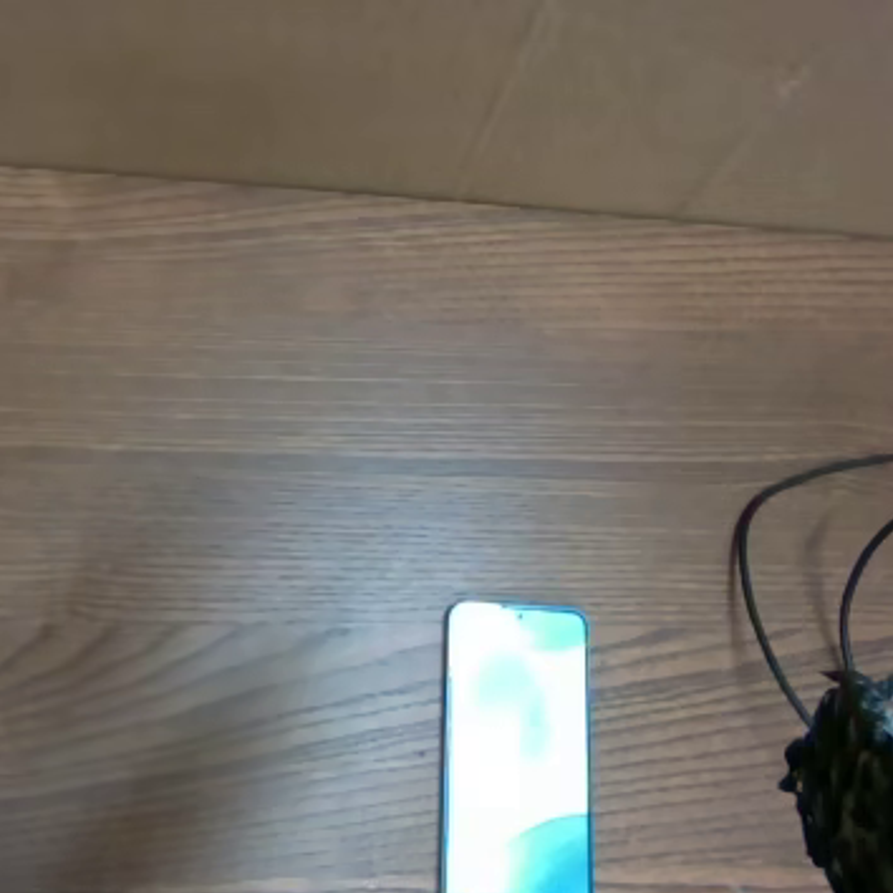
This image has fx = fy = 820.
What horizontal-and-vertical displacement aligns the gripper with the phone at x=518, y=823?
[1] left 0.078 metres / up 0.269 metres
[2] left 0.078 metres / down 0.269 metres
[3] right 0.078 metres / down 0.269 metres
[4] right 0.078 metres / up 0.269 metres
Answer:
3
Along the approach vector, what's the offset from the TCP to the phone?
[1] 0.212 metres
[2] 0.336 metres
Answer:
1
